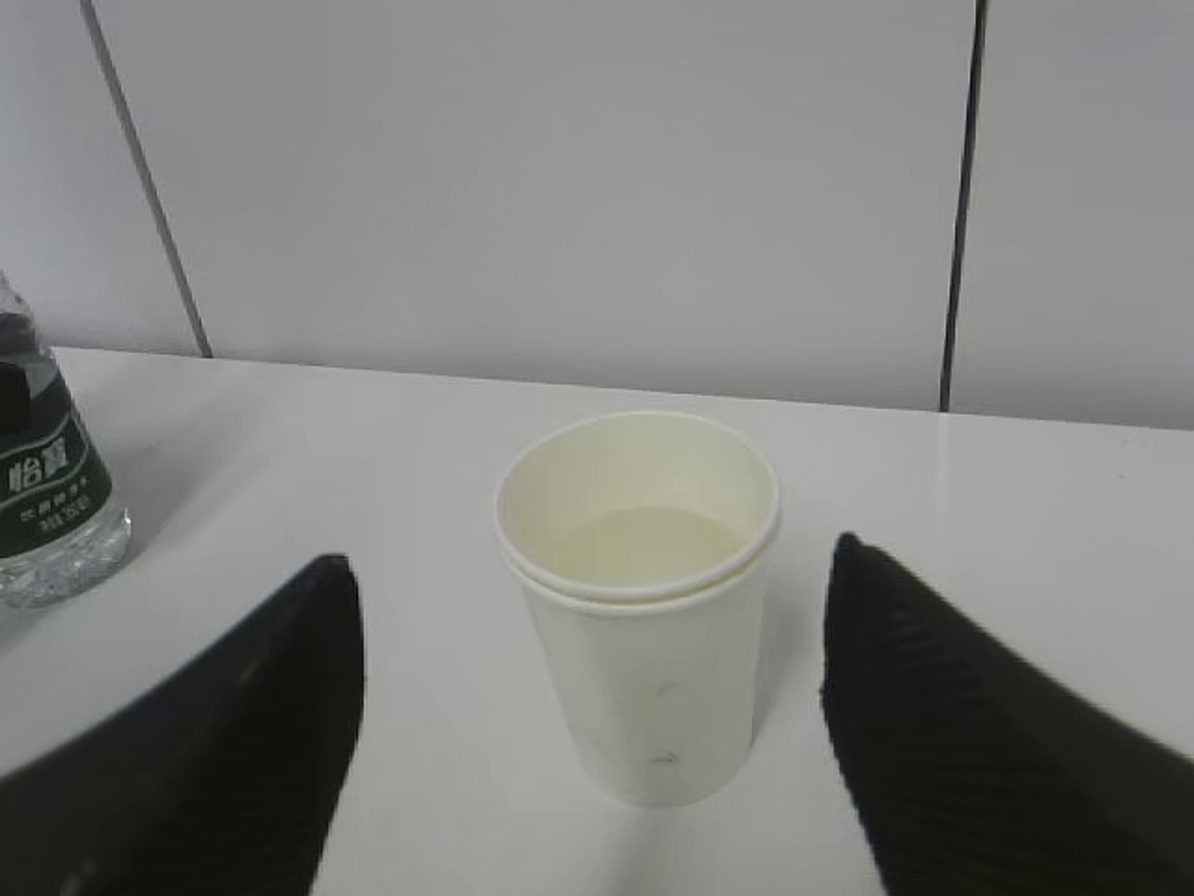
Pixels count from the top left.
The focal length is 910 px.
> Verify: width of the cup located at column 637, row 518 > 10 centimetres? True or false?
false
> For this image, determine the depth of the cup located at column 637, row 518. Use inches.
10.8 inches
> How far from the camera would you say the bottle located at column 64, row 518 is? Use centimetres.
35.0 centimetres
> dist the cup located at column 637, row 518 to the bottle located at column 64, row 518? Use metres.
0.227 metres
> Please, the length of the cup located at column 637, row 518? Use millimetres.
105 millimetres
